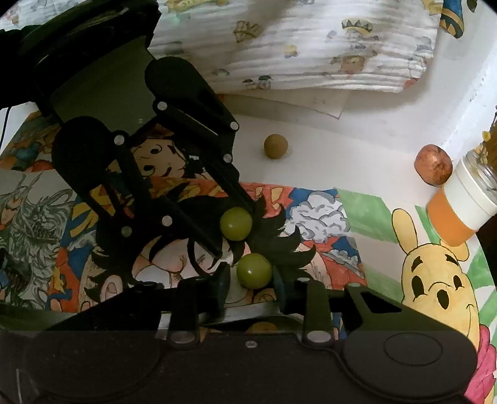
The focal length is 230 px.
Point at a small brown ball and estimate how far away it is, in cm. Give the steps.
Position in the image: (275, 143)
Endpoints: (263, 146), (287, 146)
Span in the image = 287 - 263 = 24 px
Physical span ≈ 2.6 cm
Depth = focal length * physical span / span in the image = 230 * 2.6 / 24 = 24.9 cm
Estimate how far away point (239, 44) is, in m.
0.21
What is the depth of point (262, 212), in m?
0.20
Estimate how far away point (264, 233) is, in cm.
19.3
